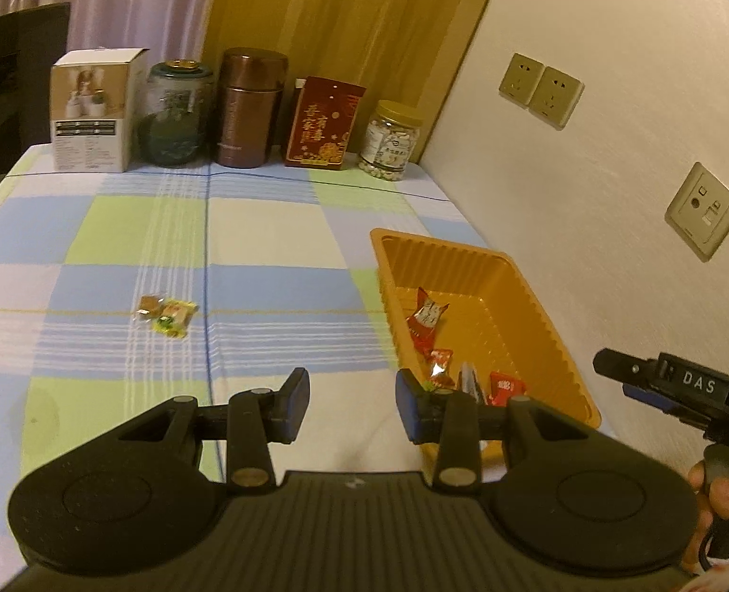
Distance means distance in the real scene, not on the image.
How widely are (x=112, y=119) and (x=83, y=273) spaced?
24.5cm

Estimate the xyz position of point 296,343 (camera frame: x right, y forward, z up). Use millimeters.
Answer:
(-65, 336, -45)

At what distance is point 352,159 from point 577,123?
17.02 inches

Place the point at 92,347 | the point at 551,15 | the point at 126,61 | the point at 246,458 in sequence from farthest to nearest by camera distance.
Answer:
the point at 551,15
the point at 126,61
the point at 92,347
the point at 246,458

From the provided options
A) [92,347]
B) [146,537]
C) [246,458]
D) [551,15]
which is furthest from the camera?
[551,15]

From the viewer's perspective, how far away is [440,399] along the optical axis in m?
0.105

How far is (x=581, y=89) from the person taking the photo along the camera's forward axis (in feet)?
1.271

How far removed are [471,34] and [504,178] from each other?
33.3 centimetres

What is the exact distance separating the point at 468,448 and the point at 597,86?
546 millimetres

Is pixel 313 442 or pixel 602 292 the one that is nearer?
pixel 313 442

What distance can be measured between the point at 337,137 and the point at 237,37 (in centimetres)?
25.7

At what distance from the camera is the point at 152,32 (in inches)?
33.77

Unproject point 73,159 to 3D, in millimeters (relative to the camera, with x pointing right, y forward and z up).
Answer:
(-442, 376, 207)

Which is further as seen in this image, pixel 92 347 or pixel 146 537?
pixel 92 347

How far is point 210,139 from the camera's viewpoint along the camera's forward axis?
51.5 centimetres

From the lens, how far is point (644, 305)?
34.7 cm

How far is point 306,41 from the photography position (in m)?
0.495

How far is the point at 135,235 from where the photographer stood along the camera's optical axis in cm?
36.1

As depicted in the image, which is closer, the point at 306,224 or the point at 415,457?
the point at 415,457

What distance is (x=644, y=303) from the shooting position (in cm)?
34.7

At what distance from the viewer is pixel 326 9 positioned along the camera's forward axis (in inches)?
18.08

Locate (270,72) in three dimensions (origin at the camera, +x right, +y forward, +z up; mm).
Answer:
(-140, 448, 338)

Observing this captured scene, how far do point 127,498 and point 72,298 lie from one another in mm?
338
